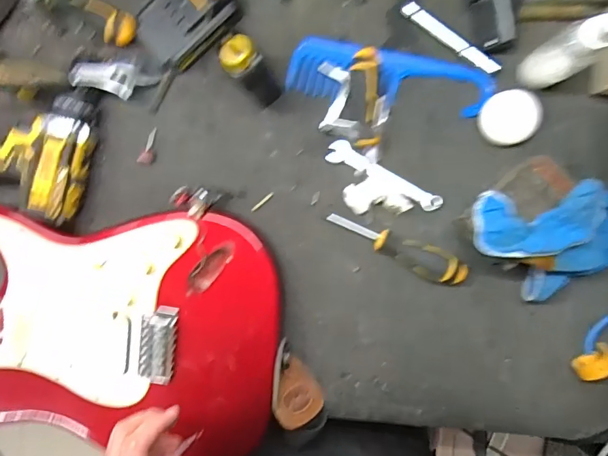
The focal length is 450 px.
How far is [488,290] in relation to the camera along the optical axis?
1.677ft

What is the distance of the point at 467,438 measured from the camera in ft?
3.051

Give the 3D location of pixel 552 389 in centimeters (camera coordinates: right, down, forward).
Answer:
(27.8, 18.1, 51.5)

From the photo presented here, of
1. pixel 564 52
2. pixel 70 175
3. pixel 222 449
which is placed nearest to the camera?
pixel 564 52

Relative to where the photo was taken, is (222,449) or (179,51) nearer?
(179,51)

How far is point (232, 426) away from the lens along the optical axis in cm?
65.0

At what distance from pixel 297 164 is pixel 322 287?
0.479 feet

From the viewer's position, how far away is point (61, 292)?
51.1cm

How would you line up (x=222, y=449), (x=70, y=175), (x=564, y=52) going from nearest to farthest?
(x=564, y=52), (x=70, y=175), (x=222, y=449)

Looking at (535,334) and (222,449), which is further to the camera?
(222,449)

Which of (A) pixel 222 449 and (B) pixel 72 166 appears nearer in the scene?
(B) pixel 72 166

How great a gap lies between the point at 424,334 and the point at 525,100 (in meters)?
0.277

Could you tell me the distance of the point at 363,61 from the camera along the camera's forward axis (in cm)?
47.4

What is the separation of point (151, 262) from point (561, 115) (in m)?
0.470

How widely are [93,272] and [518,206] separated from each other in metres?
0.459

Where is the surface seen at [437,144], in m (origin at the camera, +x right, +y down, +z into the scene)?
(0.152, -0.095, 0.517)

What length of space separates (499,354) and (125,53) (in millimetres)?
554

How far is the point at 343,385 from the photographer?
53.7 centimetres

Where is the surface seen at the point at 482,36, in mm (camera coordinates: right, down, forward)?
(195, -210, 499)

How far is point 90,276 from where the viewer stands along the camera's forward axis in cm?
50.3

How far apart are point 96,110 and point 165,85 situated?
0.280 ft

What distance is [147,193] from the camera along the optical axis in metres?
0.531

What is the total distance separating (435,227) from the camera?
515 millimetres
